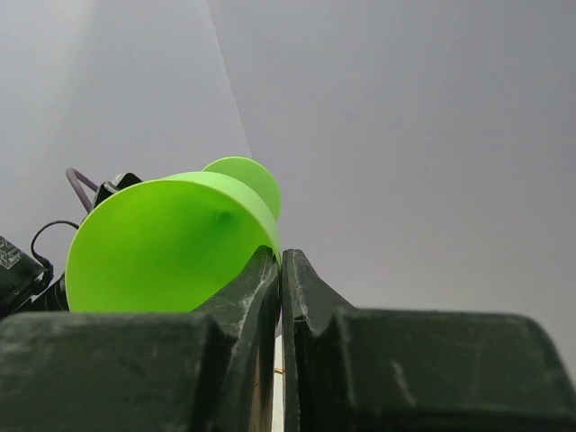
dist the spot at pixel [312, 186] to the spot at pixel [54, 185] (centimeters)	51.4
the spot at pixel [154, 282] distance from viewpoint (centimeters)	16.0
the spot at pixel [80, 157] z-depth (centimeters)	65.6
